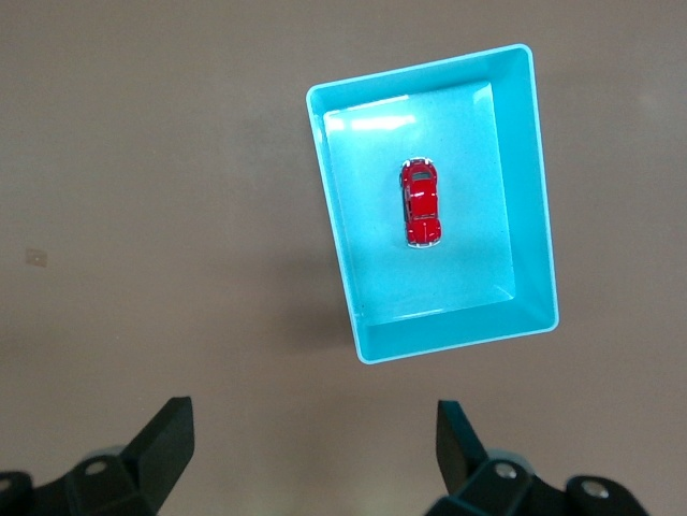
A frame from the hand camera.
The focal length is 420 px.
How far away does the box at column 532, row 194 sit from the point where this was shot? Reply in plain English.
Its depth is about 475 millimeters.
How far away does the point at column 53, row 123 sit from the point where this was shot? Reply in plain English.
Its depth is about 543 millimeters.
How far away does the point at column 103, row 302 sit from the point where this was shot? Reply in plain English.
Its depth is about 586 millimeters.
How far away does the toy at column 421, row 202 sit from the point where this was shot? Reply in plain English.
Its depth is about 519 millimeters.
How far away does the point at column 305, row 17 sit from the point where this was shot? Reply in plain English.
Its depth is about 518 millimeters.
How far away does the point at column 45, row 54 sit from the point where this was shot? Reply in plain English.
Its depth is about 528 millimeters.
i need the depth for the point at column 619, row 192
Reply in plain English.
Looks like 553 millimeters.
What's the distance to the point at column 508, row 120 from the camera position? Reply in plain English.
I'd estimate 502 millimeters.
